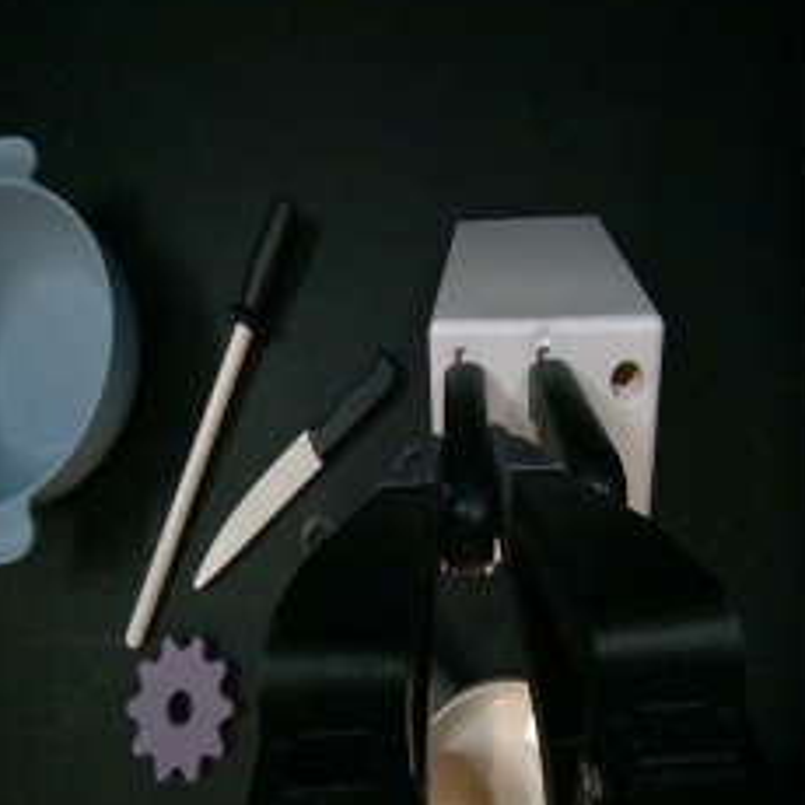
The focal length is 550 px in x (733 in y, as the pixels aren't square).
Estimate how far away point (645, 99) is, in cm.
31.6
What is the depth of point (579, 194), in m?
0.311
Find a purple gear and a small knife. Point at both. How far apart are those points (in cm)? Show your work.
Purple gear: pixel (180, 708), depth ≈ 28.6 cm
Small knife: pixel (313, 449), depth ≈ 29.0 cm
Difference in the image plane ≈ 12.3 cm
Depth difference = 29.0 − 28.6 = 0.4 cm
Total distance = √(difference in the image plane² + depth difference²) = √(12.3² + 0.4²) = 12.3 cm
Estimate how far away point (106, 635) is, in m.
0.294
